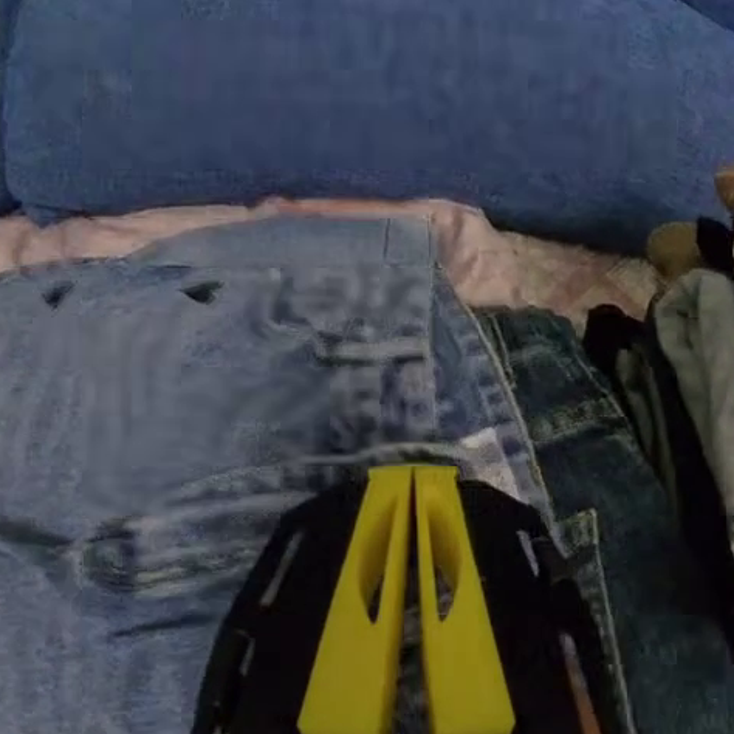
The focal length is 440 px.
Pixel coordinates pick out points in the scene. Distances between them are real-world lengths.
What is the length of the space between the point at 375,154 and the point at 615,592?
0.82m

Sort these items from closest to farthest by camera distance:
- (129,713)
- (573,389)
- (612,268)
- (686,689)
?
(129,713)
(686,689)
(573,389)
(612,268)

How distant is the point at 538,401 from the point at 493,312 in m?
0.17

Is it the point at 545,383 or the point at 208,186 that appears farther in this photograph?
the point at 208,186

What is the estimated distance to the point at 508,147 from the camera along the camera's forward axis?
2.633 ft

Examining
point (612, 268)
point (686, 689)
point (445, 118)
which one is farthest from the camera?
point (612, 268)

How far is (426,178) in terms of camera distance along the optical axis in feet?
2.81

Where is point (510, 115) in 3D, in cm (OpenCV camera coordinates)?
(24.5, -49.1, 76.1)

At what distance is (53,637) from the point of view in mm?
248

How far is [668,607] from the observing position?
34.9 cm

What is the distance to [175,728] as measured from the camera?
20.3cm

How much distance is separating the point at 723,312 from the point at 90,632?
0.69 meters

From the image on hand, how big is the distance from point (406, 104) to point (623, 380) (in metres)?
0.64

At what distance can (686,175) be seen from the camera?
0.78m

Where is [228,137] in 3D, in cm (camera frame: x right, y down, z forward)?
(-26.7, -44.1, 78.9)

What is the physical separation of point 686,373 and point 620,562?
11.21 inches

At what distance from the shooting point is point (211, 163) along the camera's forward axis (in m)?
0.82

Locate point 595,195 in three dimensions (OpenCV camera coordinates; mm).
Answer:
(468, -395, 857)

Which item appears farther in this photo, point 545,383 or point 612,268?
point 612,268

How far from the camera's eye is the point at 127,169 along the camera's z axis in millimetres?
799

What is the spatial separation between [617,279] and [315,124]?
0.74 metres

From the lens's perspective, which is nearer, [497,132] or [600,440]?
[600,440]

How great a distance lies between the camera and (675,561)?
373 mm
